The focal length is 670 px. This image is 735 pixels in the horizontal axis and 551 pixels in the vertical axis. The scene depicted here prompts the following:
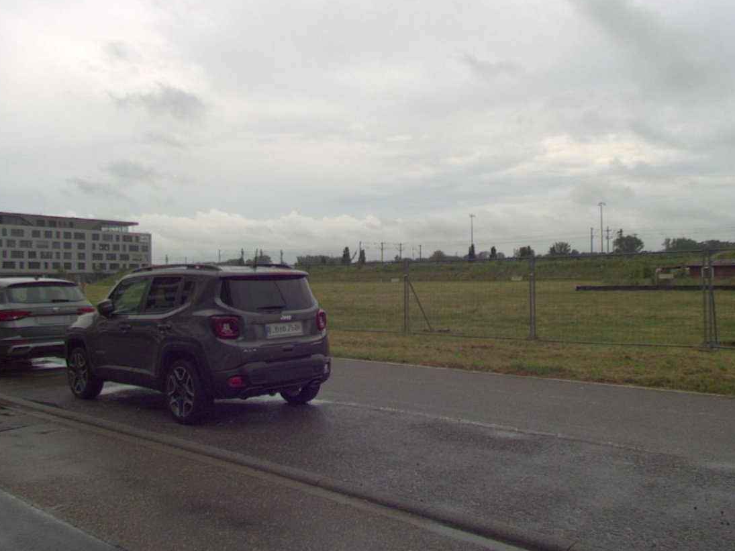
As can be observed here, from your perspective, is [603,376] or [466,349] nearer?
[603,376]

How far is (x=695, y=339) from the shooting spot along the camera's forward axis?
1410cm

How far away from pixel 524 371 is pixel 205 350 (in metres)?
5.14

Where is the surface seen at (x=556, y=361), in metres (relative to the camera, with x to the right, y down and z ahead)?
(2.92, 1.29, 10.32)

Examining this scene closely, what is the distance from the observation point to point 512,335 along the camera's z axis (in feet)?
54.3

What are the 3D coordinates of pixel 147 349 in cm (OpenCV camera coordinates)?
(-250, 82, 759)

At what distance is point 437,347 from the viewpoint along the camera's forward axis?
13.5 meters

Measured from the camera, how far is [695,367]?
367 inches

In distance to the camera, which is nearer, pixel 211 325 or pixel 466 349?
pixel 211 325

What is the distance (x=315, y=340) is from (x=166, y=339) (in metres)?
1.60

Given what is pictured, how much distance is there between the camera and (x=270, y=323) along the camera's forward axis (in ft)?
23.1

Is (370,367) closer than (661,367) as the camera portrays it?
No

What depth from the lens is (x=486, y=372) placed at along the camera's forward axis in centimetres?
1004

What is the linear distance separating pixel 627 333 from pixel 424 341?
501 centimetres

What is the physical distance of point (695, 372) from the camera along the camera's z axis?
8.67 meters

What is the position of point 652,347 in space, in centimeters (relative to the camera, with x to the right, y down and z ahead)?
(541, 133, 1272)

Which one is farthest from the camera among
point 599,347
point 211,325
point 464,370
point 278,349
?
point 599,347

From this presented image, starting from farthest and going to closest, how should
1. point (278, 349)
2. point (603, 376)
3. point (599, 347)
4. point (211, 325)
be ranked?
point (599, 347)
point (603, 376)
point (278, 349)
point (211, 325)

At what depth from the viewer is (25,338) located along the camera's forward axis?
35.3 ft

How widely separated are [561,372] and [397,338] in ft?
20.9

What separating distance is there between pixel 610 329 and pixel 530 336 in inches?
105

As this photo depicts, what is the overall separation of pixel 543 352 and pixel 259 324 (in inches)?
267

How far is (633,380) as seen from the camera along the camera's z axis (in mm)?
8901
